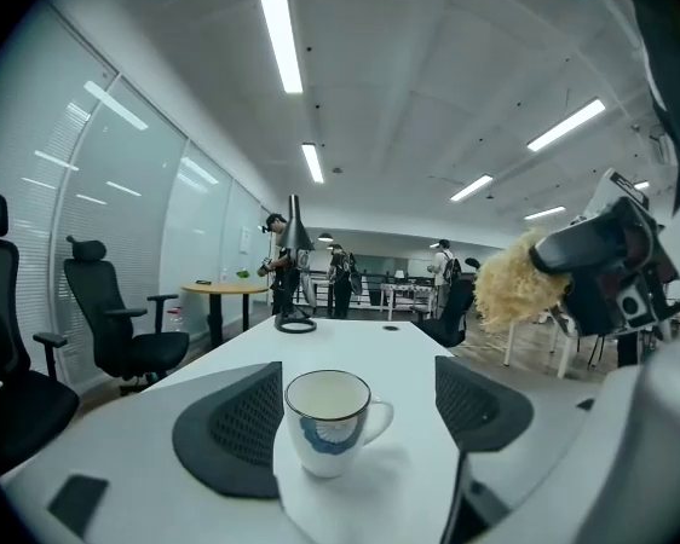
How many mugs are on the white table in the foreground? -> There is one mug on the white table.
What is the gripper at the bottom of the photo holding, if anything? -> Nothing; its jaws are open around a mug
Find how much deeper the surface at (444, 111) is than the pale tuft at (518, 283) in this image. A rough figure will do. Answer in a sentence. -> The depth offset of the surface at (444, 111) relative to the pale tuft at (518, 283) is 7 feet.
dist the surface at (362, 226) to the pale tuft at (518, 283)? A rough figure will do. Answer in a sentence. -> Between the surface at (362, 226) and the pale tuft at (518, 283), the distance is 17 feet.
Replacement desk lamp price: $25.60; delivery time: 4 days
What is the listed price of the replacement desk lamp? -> $25.60
How long would a straight line from the surface at (328, 179) to the surface at (390, 115) be? A rough figure will do. Answer in a sentence. -> The direct distance between the surface at (328, 179) and the surface at (390, 115) works out to 9 feet.
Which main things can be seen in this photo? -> A mug, tables, office chairs, a black lamp-like stand, people, ceiling lights, a fluffy tan object and gripper jaws
